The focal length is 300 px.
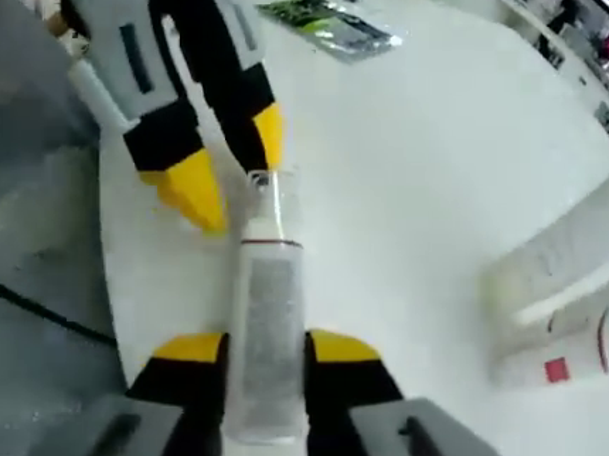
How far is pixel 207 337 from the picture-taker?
3.93 inches

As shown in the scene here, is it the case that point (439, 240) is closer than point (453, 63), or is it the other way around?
point (439, 240)

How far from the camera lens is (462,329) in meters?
0.155

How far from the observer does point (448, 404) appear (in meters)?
0.133

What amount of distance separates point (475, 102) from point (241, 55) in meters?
0.288

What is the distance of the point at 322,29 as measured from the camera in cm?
27.7

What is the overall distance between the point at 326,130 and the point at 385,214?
7.3 cm

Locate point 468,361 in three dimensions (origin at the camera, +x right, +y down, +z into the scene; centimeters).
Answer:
(10.1, 8.2, 14.7)

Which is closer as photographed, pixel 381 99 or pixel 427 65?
pixel 381 99

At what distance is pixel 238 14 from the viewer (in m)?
0.107

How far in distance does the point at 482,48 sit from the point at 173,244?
0.586 metres

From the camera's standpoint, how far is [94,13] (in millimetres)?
56

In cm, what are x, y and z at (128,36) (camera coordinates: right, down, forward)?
(-5.6, -6.3, 6.9)

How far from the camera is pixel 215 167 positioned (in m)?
0.170

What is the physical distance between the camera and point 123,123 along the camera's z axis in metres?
0.081

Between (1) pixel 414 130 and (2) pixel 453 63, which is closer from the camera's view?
(1) pixel 414 130

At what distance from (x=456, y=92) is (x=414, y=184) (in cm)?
17.5

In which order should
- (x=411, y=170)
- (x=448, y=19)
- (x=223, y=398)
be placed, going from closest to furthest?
(x=223, y=398) → (x=411, y=170) → (x=448, y=19)

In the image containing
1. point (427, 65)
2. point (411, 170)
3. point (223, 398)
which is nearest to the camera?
point (223, 398)

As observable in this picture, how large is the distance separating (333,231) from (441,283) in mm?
75

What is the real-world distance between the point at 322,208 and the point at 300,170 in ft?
0.095

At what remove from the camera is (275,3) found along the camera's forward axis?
29.9 cm

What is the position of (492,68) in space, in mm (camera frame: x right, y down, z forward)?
(319, -244, 362)
